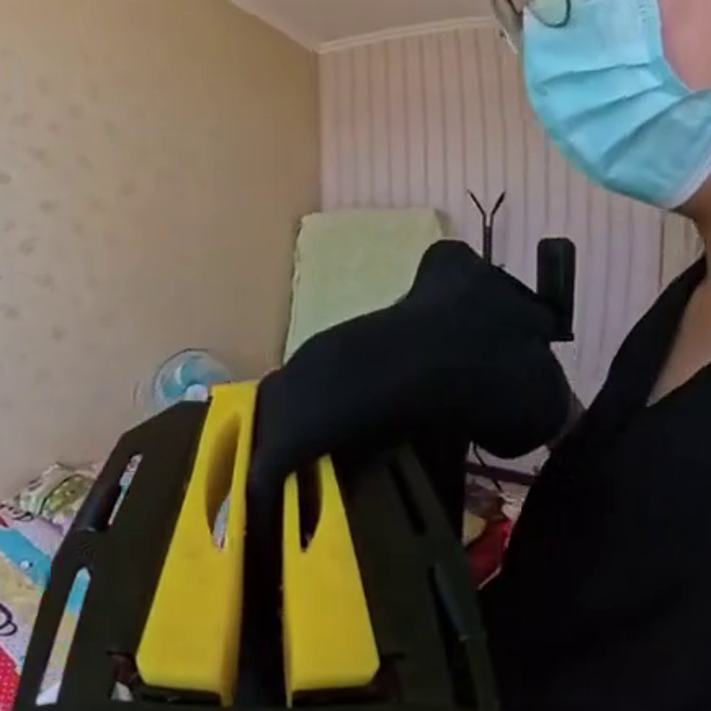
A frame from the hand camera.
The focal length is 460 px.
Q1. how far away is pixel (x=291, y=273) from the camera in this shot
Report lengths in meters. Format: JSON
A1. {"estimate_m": 2.74}

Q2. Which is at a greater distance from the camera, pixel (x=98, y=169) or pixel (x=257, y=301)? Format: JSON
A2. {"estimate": "pixel (x=257, y=301)"}

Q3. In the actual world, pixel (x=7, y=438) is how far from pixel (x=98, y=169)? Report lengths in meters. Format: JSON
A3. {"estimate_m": 1.16}

